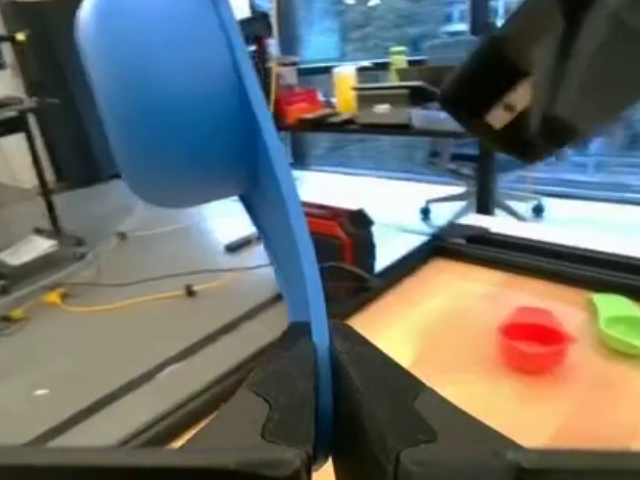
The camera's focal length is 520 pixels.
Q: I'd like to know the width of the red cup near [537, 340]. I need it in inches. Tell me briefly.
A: The red cup near [537, 340] is roughly 2.4 inches across.
